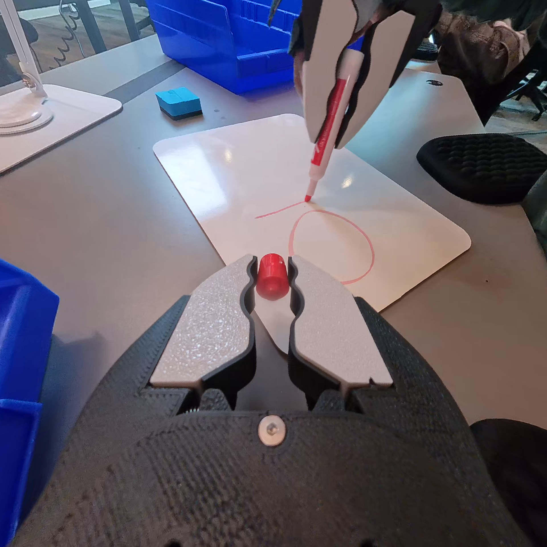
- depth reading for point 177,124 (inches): 13.0
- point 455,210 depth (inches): 10.1
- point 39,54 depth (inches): 84.9
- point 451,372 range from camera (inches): 6.2
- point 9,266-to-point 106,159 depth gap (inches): 6.2
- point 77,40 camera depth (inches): 90.8
